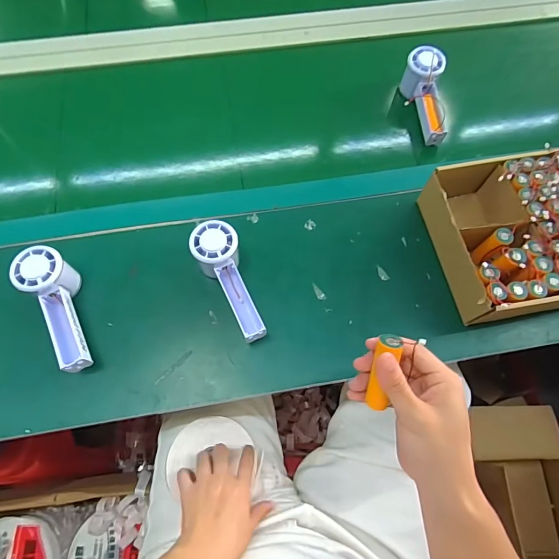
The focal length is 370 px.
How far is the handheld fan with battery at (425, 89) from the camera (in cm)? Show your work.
Edges: (427, 45), (427, 146)
Physical size ≈ 16.0 cm
Apparent size = 146 - 45 = 101 px
Depth = focal length · physical size / apparent size = 370 · 16.0 / 101 = 58.6 cm
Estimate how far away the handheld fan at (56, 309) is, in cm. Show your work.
Edges: (25, 248), (91, 365)
Physical size ≈ 16.1 cm
Apparent size = √((91 - 25)² + (365 - 248)²) = 134 px
Depth = focal length · physical size / apparent size = 370 · 16.1 / 134 = 44.5 cm
